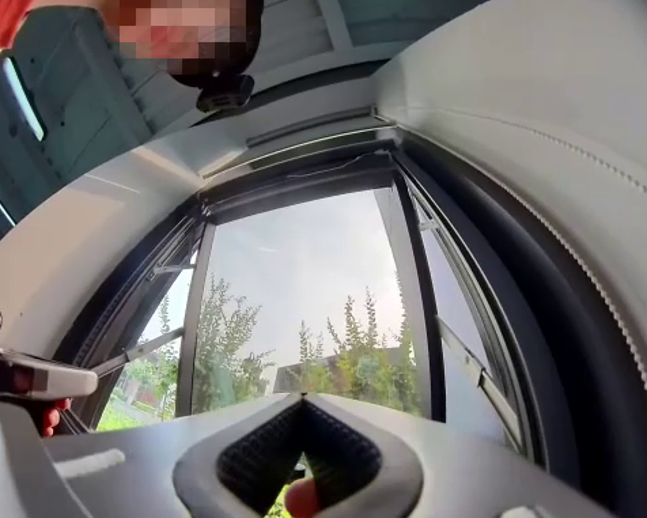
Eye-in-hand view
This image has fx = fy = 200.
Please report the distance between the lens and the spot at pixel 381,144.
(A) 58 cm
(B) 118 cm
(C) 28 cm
A
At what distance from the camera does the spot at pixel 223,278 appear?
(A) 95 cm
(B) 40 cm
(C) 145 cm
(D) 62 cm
D
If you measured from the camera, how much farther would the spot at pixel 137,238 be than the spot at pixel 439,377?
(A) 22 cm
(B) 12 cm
B
